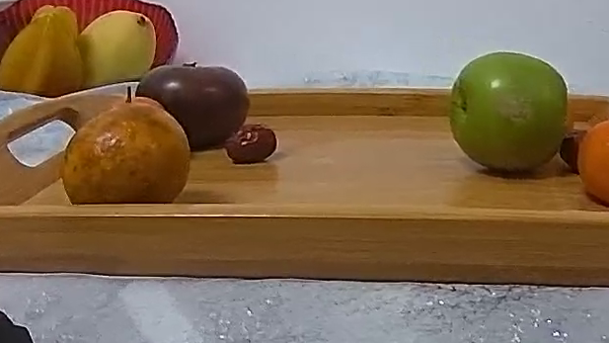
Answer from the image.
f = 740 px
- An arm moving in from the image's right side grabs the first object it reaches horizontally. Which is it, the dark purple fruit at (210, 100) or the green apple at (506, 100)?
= the green apple
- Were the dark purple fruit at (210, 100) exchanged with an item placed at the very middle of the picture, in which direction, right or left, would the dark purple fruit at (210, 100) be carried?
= right
